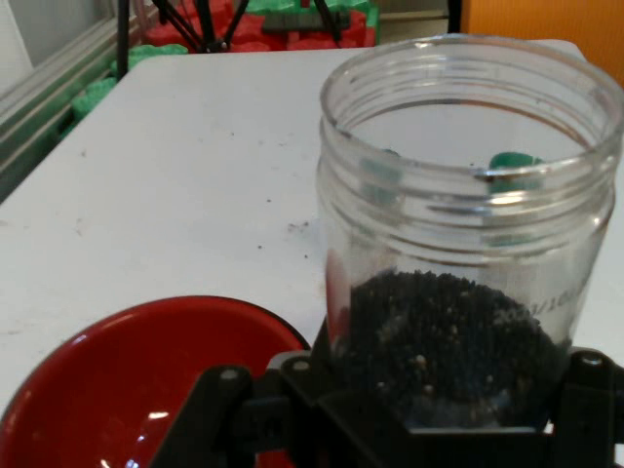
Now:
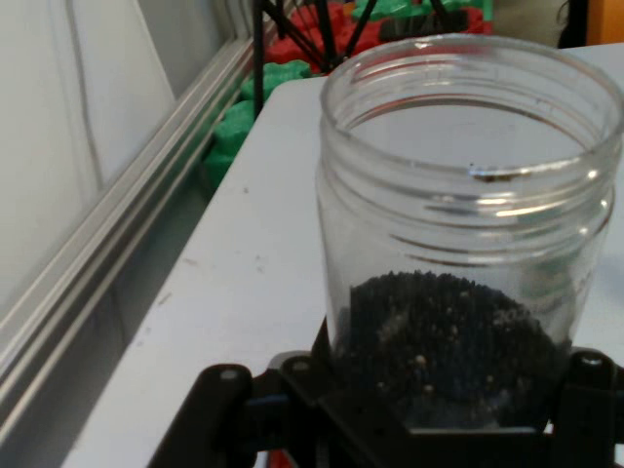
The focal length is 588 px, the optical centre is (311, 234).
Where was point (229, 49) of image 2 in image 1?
[103, 26]
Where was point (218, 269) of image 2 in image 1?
[34, 228]
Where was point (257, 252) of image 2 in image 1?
[83, 212]
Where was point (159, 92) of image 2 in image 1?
[13, 57]
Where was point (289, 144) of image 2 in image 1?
[143, 113]
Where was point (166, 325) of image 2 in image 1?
out of view
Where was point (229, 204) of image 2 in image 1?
[63, 165]
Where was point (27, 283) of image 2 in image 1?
out of view
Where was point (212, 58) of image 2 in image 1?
[83, 34]
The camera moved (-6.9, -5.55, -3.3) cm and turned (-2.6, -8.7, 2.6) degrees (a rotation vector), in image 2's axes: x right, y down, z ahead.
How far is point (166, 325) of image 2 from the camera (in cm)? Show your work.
In image 1: out of view, so can't triangulate
Depth ≈ 53.5 cm
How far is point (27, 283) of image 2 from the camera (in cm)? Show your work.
In image 1: out of view, so can't triangulate
Depth ≈ 65.1 cm
